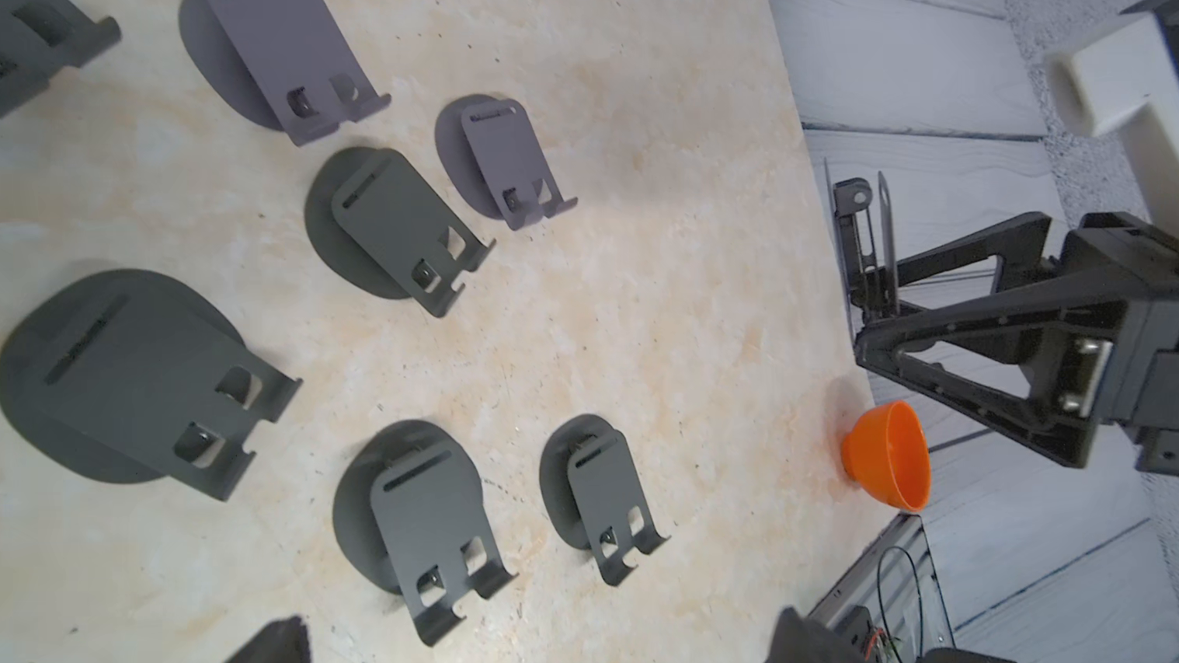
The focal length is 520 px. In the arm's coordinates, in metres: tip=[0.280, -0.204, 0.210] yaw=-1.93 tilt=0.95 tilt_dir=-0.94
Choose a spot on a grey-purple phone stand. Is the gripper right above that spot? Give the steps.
Grey-purple phone stand: pixel (269, 5)
Going straight down, the gripper lands at: (278, 552)
Error right in the image ~ -0.040 m
Error up in the image ~ 0.248 m
Image right, in the arm's axes = (cos(yaw), sin(yaw)) = (cos(-1.93), sin(-1.93)) = (-0.352, -0.936)
Image up, in the arm's axes = (-sin(yaw), cos(yaw)) = (0.936, -0.352)
Move = error right * image right + error up * image up = -0.040 * (-0.352, -0.936) + 0.248 * (0.936, -0.352) = (0.246, -0.050) m
New position = tip + move = (0.280, -0.204) + (0.246, -0.050) = (0.526, -0.254) m
Distance to move = sqrt(0.246**2 + (-0.050)**2) = 0.251 m
Lined up (within 0.02 m)? 0.251 >= 0.02, so no
